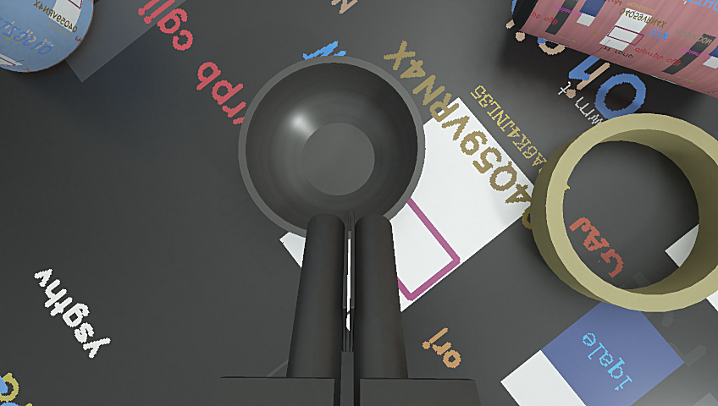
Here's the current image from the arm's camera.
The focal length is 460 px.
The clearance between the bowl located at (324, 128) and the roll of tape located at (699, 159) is 0.06 metres.
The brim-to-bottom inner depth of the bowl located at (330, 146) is 0.03 metres.
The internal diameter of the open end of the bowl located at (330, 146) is 0.08 metres.
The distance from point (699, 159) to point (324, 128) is 0.18 metres.
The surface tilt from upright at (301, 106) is 47°.
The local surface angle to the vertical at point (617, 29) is 21°.
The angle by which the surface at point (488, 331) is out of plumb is 90°.
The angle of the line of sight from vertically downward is 6°.
